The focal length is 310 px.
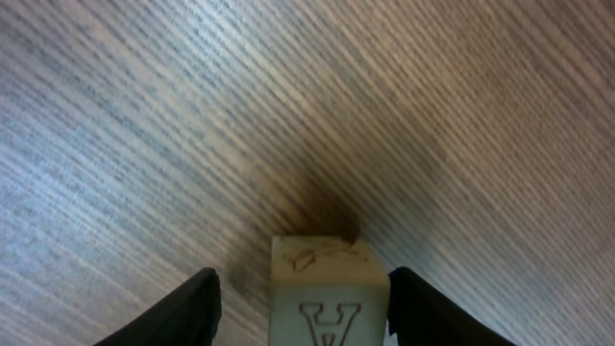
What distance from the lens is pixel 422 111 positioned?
4.01 inches

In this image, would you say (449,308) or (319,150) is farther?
(319,150)

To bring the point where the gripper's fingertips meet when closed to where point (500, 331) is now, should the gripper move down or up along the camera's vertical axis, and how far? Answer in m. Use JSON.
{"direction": "down", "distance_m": 0.028}

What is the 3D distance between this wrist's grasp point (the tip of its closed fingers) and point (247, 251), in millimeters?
23

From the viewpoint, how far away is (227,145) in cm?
9.8

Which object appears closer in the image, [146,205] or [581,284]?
[146,205]

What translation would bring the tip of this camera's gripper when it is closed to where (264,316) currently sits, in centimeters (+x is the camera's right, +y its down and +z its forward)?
(-1.4, 1.7, 1.6)

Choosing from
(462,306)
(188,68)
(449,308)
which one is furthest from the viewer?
(462,306)

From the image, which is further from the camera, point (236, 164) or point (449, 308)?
point (236, 164)

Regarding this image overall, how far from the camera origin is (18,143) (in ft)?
0.30

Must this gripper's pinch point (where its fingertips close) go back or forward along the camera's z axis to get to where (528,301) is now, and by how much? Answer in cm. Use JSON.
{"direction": "forward", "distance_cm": 2.6}

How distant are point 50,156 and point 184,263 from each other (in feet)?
0.17

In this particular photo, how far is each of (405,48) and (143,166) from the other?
0.09 metres

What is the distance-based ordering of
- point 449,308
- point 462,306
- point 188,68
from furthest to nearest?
point 462,306, point 188,68, point 449,308

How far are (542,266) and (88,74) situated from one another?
0.558ft

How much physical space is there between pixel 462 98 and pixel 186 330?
0.10 metres

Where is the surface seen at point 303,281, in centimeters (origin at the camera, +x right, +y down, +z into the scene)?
(-0.1, 2.7, 7.9)

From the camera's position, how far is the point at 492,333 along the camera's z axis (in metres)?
0.06

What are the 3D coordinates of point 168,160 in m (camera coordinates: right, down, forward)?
(-0.044, -0.004, 0.098)

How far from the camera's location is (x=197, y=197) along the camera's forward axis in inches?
3.96

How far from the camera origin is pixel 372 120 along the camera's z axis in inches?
3.97

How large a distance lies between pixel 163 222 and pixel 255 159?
36mm

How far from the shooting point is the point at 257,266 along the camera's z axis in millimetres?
107

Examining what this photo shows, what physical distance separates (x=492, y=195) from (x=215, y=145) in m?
0.10

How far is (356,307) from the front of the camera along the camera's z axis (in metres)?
0.08

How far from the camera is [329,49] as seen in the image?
0.314 ft

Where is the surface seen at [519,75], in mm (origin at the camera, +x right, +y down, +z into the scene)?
(70, -33, 103)
